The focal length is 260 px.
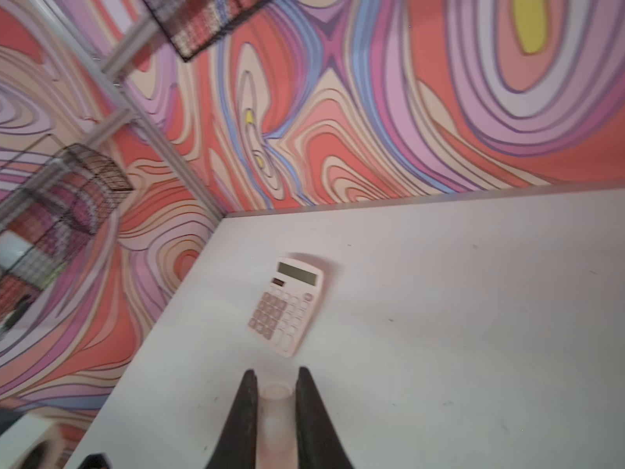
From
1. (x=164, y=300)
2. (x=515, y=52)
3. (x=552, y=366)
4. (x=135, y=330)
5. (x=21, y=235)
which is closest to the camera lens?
(x=552, y=366)

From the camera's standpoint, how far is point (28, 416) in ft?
0.440

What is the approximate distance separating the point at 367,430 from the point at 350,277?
208 mm

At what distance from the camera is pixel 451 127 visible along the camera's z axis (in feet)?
1.468

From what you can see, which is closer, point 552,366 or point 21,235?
point 552,366

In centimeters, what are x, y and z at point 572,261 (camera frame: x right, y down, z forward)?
(30.1, 2.9, 36.2)

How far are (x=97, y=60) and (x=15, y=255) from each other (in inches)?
18.14

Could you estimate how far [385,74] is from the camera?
422mm

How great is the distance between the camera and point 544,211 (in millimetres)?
416

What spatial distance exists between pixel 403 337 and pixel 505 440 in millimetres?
124

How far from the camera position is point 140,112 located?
62.4 cm

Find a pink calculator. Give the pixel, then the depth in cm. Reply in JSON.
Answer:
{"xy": [287, 308], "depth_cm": 45.1}

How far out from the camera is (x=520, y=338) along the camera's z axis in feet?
1.082

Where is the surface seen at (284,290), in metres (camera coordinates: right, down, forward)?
(-0.055, 0.096, 0.475)

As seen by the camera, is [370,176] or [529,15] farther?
[370,176]

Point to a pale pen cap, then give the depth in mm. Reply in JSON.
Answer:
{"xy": [275, 410], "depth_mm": 86}

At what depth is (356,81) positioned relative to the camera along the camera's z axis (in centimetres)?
44.2

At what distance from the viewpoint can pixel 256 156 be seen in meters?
0.630

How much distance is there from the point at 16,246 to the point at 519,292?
717 millimetres
